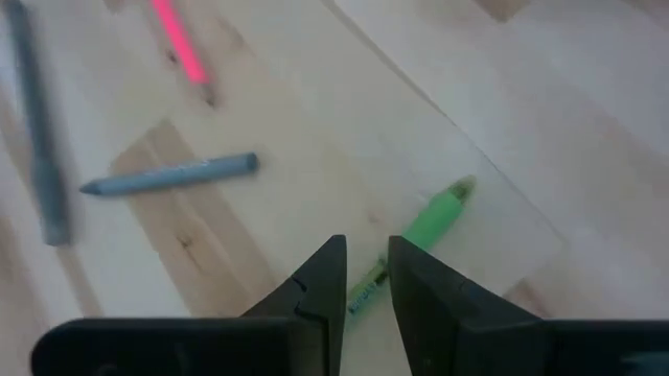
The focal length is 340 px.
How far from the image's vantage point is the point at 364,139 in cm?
14.1

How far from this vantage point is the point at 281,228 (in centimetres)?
14.1

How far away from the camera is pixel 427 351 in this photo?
2.90 inches

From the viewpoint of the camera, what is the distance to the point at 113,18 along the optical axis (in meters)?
0.183

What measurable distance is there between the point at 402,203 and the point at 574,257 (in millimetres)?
62

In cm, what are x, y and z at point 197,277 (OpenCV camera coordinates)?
(-5.9, 3.7, 14.4)

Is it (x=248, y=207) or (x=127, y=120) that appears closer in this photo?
(x=248, y=207)

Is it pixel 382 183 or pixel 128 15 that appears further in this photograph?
pixel 128 15

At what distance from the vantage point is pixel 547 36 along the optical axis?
0.135 metres

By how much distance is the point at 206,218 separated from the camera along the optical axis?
14.8 centimetres

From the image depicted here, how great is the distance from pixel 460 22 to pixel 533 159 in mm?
66

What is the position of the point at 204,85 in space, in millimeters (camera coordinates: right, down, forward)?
(-62, -50, 159)

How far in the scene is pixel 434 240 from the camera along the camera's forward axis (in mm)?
123

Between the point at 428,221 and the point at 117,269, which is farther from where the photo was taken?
the point at 117,269

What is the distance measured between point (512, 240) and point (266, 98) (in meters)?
0.117

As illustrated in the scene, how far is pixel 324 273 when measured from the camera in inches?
3.05

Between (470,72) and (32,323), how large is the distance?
0.224 meters
